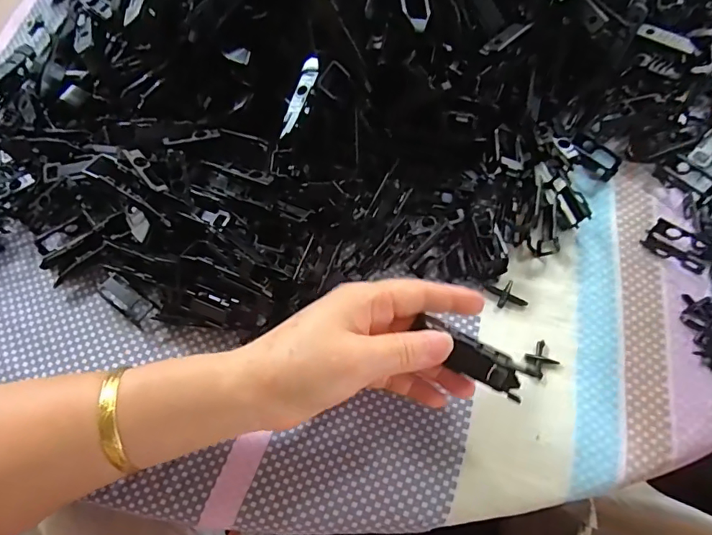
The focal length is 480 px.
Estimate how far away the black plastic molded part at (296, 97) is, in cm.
31.4
